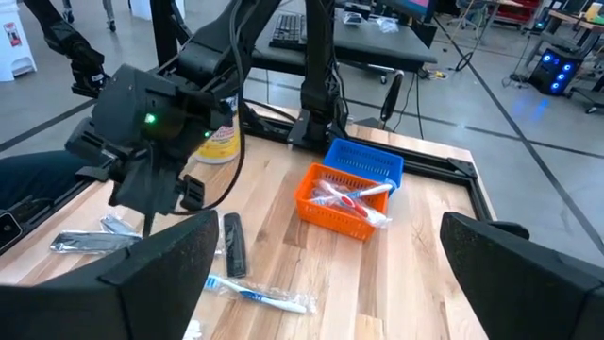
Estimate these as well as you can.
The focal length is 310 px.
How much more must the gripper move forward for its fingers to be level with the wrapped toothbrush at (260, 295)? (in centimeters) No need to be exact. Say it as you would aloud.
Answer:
Twenty-four centimetres.
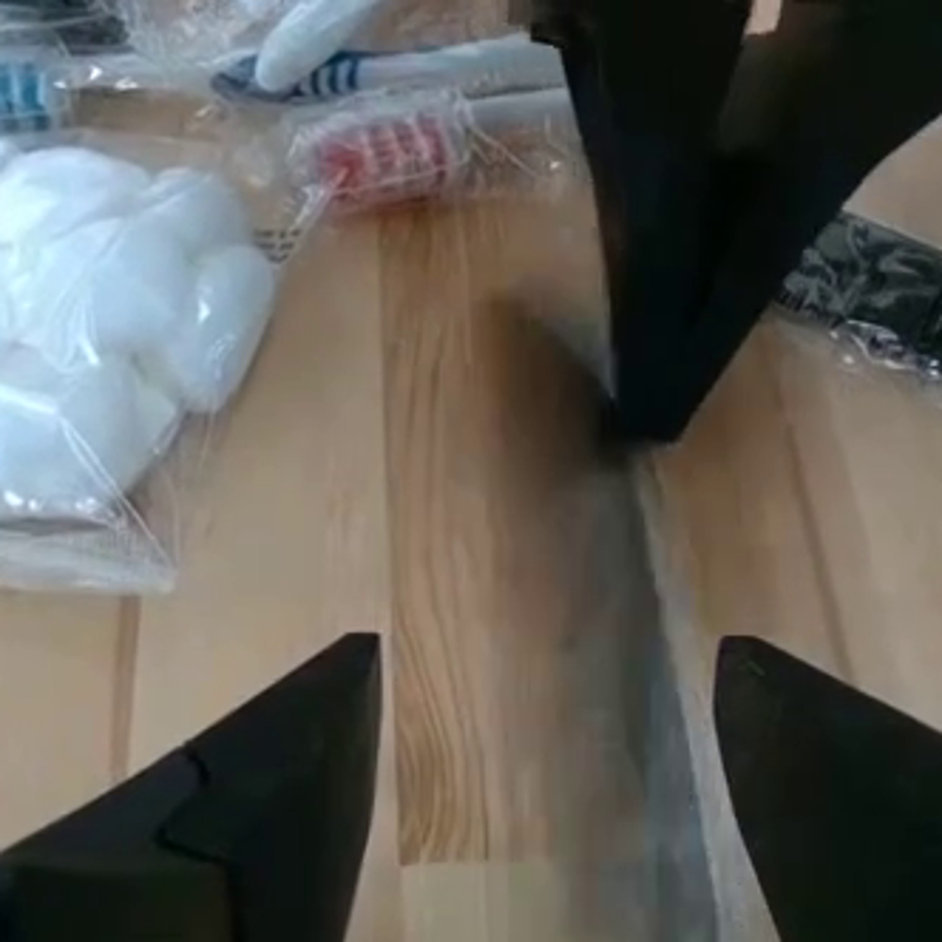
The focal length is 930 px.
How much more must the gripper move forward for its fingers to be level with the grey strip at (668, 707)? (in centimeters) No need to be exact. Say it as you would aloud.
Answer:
Four centimetres.
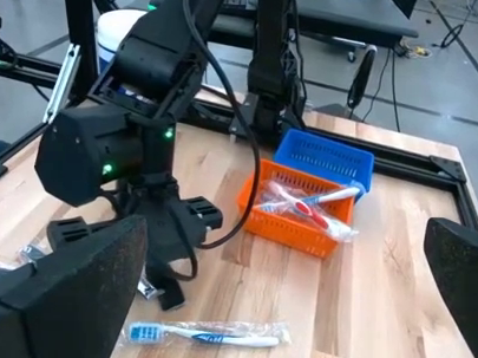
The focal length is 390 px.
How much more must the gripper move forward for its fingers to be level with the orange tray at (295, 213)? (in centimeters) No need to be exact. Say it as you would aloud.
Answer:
Thirty-eight centimetres.
